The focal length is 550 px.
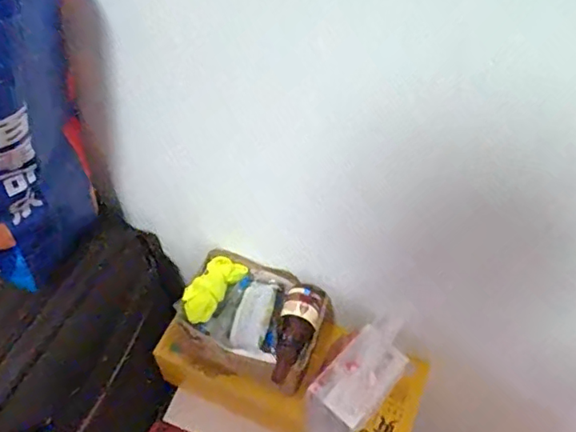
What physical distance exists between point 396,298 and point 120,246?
46.4cm

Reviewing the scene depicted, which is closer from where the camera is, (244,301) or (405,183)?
(244,301)

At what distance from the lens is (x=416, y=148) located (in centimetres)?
86.2

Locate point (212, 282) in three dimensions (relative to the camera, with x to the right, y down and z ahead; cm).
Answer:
(-10.0, 8.7, 73.2)

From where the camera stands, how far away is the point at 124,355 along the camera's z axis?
77.7 centimetres

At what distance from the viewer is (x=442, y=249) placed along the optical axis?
92.9cm

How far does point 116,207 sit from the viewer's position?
753 mm

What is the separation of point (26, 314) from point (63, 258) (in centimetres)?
8.0

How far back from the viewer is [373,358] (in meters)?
0.684

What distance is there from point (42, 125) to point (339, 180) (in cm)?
46.5

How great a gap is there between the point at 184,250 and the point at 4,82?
1.423 feet

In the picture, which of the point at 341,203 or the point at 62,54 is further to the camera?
the point at 341,203

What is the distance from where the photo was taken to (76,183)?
664 mm

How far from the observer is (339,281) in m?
0.924

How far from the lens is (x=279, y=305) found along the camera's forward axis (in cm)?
71.6

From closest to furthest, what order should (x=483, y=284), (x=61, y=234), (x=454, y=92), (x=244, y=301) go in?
(x=61, y=234) → (x=244, y=301) → (x=454, y=92) → (x=483, y=284)

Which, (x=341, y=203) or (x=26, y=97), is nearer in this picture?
(x=26, y=97)

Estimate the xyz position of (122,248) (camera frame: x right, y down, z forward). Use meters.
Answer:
(-0.230, 0.045, 0.770)

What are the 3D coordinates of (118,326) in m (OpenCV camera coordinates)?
(-0.236, 0.154, 0.771)

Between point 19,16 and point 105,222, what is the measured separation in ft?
1.168

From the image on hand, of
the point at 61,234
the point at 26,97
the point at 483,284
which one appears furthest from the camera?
the point at 483,284

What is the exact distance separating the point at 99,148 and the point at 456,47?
510 mm

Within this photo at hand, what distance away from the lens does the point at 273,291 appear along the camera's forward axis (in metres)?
0.724
